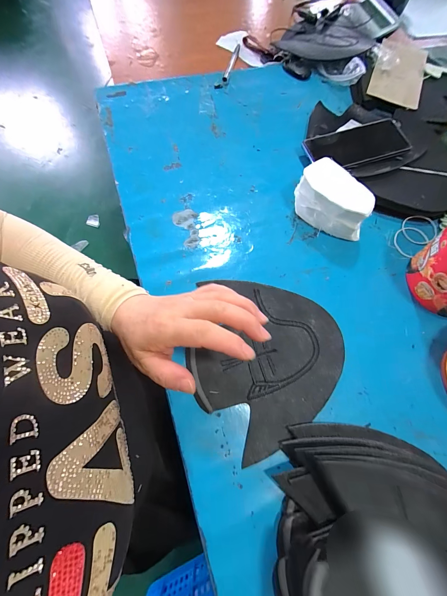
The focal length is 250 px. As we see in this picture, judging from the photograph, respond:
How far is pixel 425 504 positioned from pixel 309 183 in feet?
1.163

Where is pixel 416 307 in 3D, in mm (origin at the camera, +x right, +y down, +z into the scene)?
(261, 13, 344)

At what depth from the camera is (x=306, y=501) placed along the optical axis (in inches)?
9.63

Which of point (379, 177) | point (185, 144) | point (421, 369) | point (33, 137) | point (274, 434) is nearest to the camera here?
point (274, 434)

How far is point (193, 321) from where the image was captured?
21.1 centimetres

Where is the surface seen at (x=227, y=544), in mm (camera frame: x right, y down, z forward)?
(4, 239, 247)

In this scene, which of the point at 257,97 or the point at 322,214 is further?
the point at 257,97

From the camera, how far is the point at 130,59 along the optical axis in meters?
0.496

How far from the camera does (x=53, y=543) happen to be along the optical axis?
133 millimetres

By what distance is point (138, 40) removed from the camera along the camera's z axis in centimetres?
51.9

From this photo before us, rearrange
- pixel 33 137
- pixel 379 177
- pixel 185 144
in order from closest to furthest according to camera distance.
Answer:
pixel 379 177
pixel 185 144
pixel 33 137

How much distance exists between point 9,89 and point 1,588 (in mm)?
2066

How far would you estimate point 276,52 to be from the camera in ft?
1.608

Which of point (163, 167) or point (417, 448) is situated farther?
point (163, 167)

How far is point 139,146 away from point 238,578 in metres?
0.559

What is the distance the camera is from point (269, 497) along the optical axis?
262mm

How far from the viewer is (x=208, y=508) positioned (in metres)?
0.256

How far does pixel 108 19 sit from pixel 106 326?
70.0 cm

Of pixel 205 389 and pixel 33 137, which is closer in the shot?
pixel 205 389

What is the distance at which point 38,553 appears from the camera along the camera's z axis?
0.127 meters

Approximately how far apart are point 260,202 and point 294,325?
0.196m

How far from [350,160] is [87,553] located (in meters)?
0.507

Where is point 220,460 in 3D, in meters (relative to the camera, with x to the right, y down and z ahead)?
(-0.004, 0.174, 0.272)
